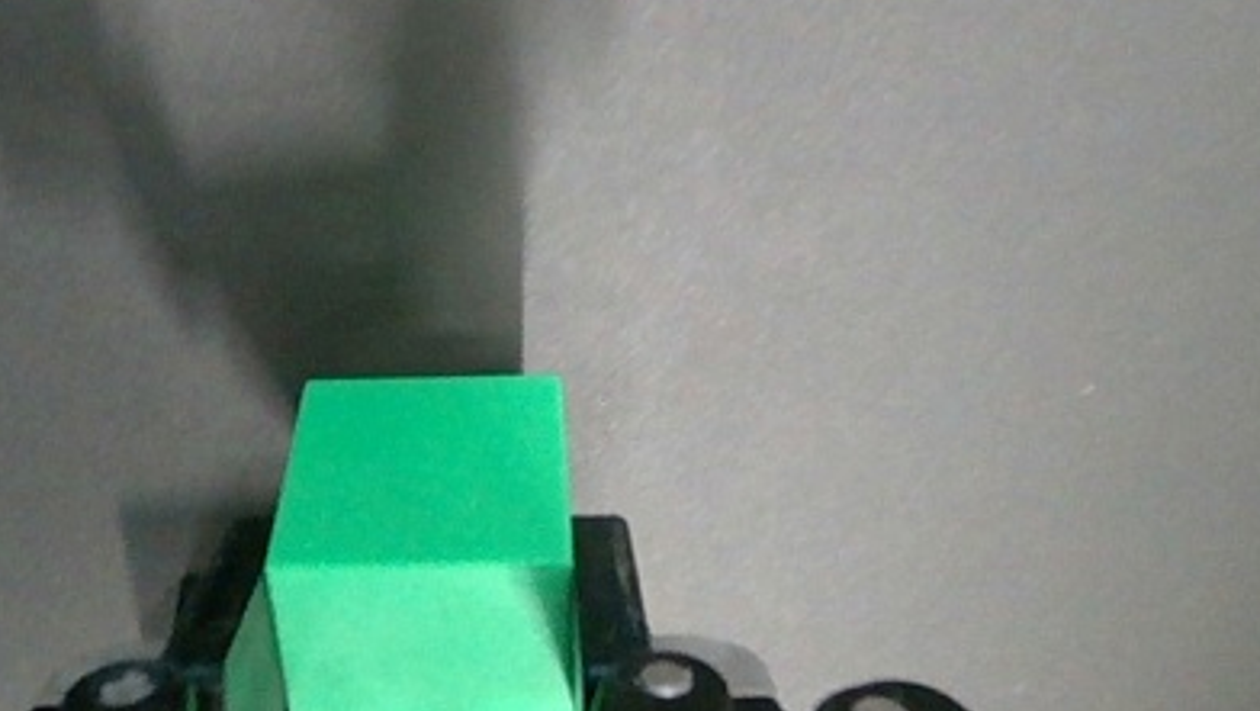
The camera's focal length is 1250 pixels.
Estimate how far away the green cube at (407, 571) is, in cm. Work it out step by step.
Actual span ≈ 3.4 cm
Opposite edges: (268, 577), (573, 566)
Apparent span = sqrt((573 - 268)^2 + (577 - 566)^2) = 305 px
Distance from the camera = focal length * actual span / apparent span = 1250 * 3.4 / 305 = 13.9 cm
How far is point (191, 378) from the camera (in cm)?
18.3
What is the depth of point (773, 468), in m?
0.202
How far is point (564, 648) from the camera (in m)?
0.143
